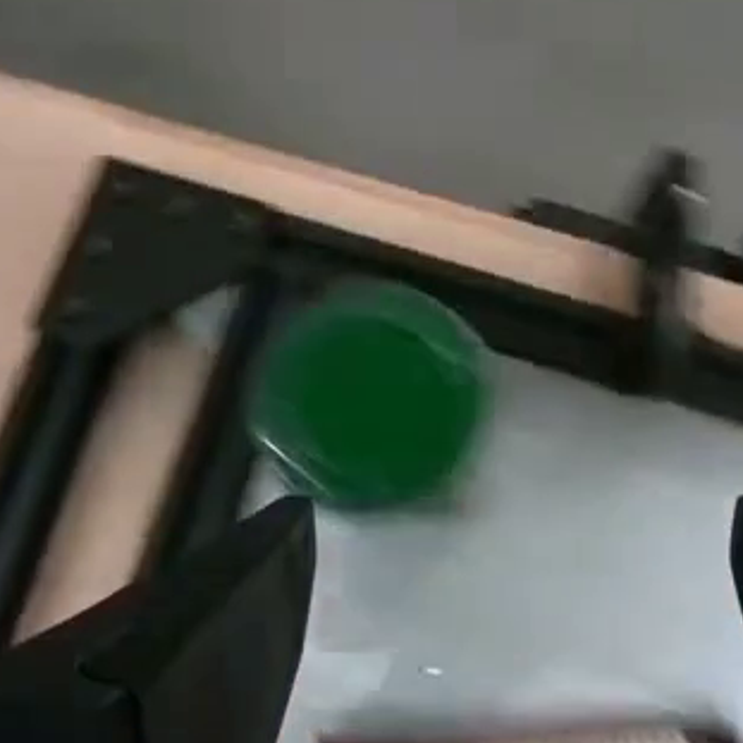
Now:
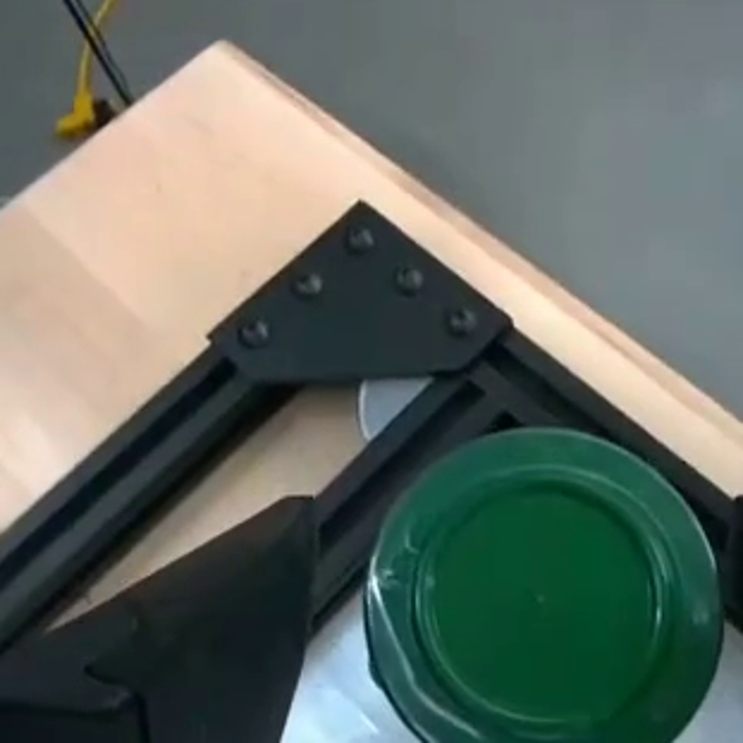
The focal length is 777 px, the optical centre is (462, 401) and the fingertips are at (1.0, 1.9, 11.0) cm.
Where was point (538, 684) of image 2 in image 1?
[400, 444]
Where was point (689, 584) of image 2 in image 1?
[463, 359]
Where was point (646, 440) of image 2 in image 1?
[425, 260]
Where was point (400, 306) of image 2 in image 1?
[179, 233]
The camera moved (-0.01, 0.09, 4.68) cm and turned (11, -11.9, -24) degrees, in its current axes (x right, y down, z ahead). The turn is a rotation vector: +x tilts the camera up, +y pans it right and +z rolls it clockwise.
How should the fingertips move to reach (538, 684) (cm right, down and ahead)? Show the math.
Match in image 1: (400, 444)
Lens distortion: small
Corrected for the turn = (400, 444) rotated by (-11, 11.9, 24) degrees = (514, 597)
Parallax in y = 597 − 684 = -87 px
Pixels from centre = 597 − 401 = 196 px
Depth = (focal length × move down − pixels from centre × move ahead) / parallax = (777 × 0.09 − 196 × 4.68) / (-87) = (69.93 − 917.28) / (-87) = -847.35 / (-87) = 9.7 cm
Right of the camera = (x − centre x) × depth / focal length = (538 − 462) × 9.7 / 777 = 0.9 cm
Down from the camera = (y − centre y) × depth / focal length = (684 − 401) × 9.7 / 777 = 3.5 cm
Offset = (right, down, depth) − fingertips = (0.9, 3.5, 9.7) − (1.0, 1.9, 11.0) = (-0.1, 1.6, -1.3) cm
Would closing now pinch that exact spot? maybe
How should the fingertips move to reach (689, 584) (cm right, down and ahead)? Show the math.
Match in image 1: (463, 359)
Lens distortion: small
Corrected for the turn = (463, 359) rotated by (-11, 11.9, 24) degrees = (609, 544)
Parallax in x = 609 − 689 = -80 px
Pixels from centre = 609 − 462 = 147 px
Depth = (focal length × move right − pixels from centre × move ahead) / parallax = (777 × (-0.01) − 147 × 4.68) / (-80) = (-7.77 − 687.96) / (-80) = -695.73 / (-80) = 8.7 cm
Right of the camera = (x − centre x) × depth / focal length = (689 − 462) × 8.7 / 777 = 2.5 cm
Down from the camera = (y − centre y) × depth / focal length = (584 − 401) × 8.7 / 777 = 2.0 cm
Offset = (right, down, depth) − fingertips = (2.5, 2.0, 8.7) − (1.0, 1.9, 11.0) = (1.5, 0.1, -2.3) cm
Would closing now pinch that exact spot? yes
